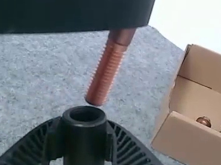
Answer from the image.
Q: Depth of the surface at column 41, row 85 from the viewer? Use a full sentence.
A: Along the camera's viewing axis, the surface at column 41, row 85 is 15.0 in out.
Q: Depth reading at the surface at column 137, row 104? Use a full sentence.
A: Seen from the camera, the surface at column 137, row 104 lies at a depth of 15.9 in.
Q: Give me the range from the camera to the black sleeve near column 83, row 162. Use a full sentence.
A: The black sleeve near column 83, row 162 lies at roughly 4.7 in from the camera.
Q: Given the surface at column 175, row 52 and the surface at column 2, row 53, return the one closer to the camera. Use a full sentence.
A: Comparing how far the surface at column 175, row 52 and the surface at column 2, row 53 are from the camera, the nearer is the surface at column 2, row 53.
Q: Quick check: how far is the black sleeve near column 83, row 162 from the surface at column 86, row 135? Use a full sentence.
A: Measured in 3D, the distance from the black sleeve near column 83, row 162 to the surface at column 86, row 135 is 0.6 in.
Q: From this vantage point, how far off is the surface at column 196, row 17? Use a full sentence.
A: The image puts the surface at column 196, row 17 at a depth of 21.2 in.
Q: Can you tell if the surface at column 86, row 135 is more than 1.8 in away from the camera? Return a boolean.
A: True
